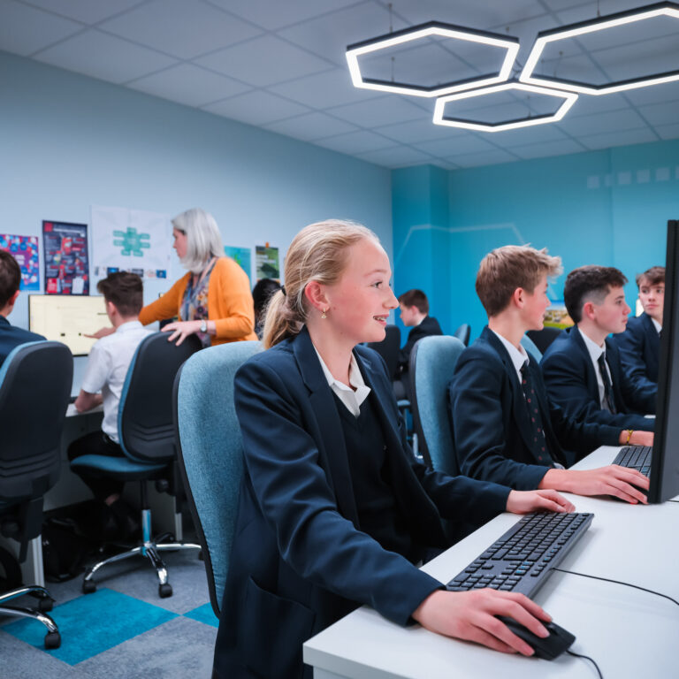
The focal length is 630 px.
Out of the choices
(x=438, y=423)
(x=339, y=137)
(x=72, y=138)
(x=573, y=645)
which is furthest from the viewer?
(x=339, y=137)

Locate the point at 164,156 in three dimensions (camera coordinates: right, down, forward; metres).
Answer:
(-1.26, -1.31, 4.52)

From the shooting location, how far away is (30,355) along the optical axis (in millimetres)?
2064

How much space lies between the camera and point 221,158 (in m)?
4.96

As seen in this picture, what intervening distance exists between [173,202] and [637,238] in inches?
170

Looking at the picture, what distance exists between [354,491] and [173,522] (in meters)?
2.22

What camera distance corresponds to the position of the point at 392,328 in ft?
15.6

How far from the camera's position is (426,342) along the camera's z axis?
1.74m

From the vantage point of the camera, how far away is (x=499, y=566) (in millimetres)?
878

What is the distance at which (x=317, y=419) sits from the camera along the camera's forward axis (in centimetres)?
104

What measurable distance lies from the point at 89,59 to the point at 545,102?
10.8 ft

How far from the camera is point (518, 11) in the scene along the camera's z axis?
3350mm

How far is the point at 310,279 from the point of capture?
3.76 feet

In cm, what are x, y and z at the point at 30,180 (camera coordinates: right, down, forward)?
(-183, -94, 375)

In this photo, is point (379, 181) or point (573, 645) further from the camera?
point (379, 181)

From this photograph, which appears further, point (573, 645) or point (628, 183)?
point (628, 183)

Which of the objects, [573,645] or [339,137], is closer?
[573,645]

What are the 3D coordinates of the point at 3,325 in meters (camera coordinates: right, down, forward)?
(-1.23, -0.05, 2.31)

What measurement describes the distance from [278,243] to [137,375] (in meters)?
3.17

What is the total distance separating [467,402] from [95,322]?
2643mm

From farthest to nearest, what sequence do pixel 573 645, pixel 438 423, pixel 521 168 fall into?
pixel 521 168 → pixel 438 423 → pixel 573 645

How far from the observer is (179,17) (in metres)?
3.24

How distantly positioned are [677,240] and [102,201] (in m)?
3.99
